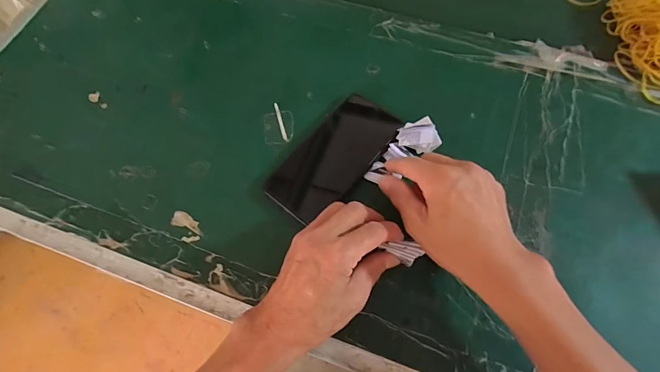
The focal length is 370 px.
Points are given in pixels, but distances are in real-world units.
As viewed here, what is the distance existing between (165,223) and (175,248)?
0.03 metres

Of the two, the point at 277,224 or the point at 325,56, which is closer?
the point at 277,224

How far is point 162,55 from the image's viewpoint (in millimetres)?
462

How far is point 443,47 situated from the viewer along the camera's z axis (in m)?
0.46

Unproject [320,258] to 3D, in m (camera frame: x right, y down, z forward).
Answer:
(-0.007, 0.056, 0.283)

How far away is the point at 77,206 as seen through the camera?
39.4 centimetres

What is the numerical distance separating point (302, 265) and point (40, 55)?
0.45 meters

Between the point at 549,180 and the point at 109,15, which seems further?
the point at 109,15

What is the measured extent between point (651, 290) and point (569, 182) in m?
0.12

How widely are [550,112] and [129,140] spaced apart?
48.5cm

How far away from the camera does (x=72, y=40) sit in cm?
48.0

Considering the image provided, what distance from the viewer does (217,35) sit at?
0.48 metres

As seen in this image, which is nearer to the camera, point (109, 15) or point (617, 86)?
point (617, 86)

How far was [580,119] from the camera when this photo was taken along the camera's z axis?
41.1 cm

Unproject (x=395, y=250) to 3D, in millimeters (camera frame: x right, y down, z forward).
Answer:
(61, 60, 338)

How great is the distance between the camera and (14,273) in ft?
3.49

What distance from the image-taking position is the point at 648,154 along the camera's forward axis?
1.281 ft

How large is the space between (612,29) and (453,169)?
0.35 metres

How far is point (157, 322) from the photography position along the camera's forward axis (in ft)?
3.30

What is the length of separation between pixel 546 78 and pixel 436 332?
32.1 cm

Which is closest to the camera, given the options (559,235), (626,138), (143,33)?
(559,235)

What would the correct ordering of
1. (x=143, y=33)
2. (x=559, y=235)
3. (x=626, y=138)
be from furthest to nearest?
(x=143, y=33) → (x=626, y=138) → (x=559, y=235)

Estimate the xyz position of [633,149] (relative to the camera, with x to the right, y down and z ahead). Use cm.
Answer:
(32.5, -3.9, 39.4)
